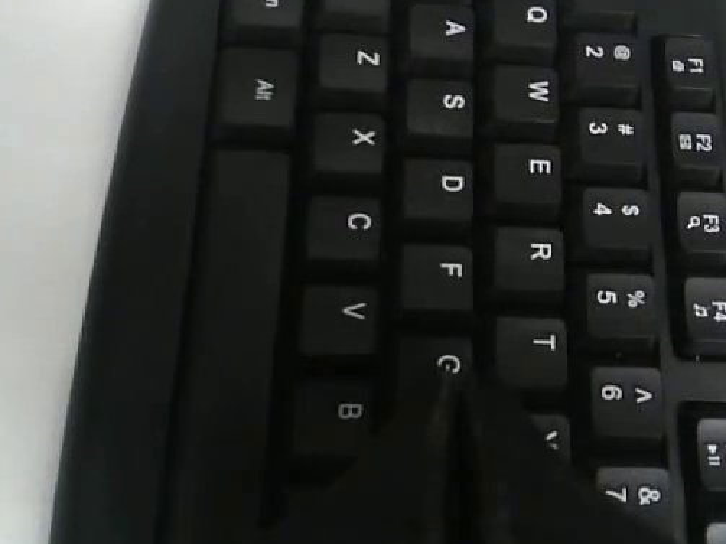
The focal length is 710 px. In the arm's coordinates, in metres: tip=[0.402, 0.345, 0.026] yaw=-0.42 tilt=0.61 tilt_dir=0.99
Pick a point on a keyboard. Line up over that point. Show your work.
Keyboard: pixel (536, 169)
Spot straight below the gripper: (446, 452)
Error right in the picture ≈ 0.019 m
Error up in the picture ≈ 0.059 m
Picture right, in the arm's axes = (cos(yaw), sin(yaw)) = (cos(-0.42), sin(-0.42)) = (0.913, -0.408)
Picture up, in the arm's axes = (-sin(yaw), cos(yaw)) = (0.408, 0.913)
Move = error right × picture right + error up × picture up = 0.019 × (0.913, -0.408) + 0.059 × (0.408, 0.913) = (0.041, 0.046) m
New position = tip + move = (0.402, 0.345) + (0.041, 0.046) = (0.443, 0.391) m
Distance to move = √(0.041² + 0.046²) = 0.062 m
Already lined up (within 0.02 m)? 0.062 ≥ 0.02, so no
